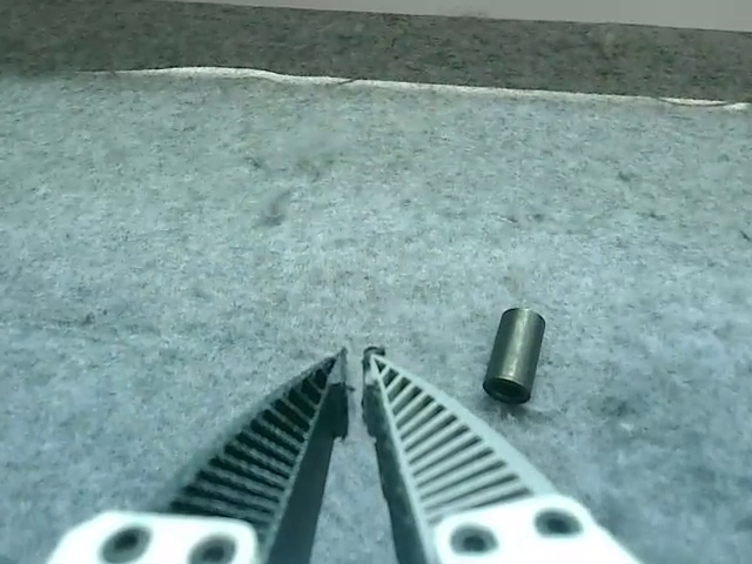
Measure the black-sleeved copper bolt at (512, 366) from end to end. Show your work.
True size ≈ 3.9 cm
Edges: (503, 402), (527, 309)
Size in pixels = √((527 − 503)² + (402 − 309)²) = 96 px
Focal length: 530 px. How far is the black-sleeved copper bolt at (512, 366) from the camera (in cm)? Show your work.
Depth = focal length × true size ÷ size in pixels = 530 × 3.9 ÷ 96 = 21.5 cm
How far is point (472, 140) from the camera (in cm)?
30.5
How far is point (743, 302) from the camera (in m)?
0.23
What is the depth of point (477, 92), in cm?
33.6
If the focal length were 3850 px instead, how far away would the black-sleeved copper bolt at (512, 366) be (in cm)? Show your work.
Depth = focal length × true size ÷ size in pixels = 3850 × 3.9 ÷ 96 = 156.4 cm
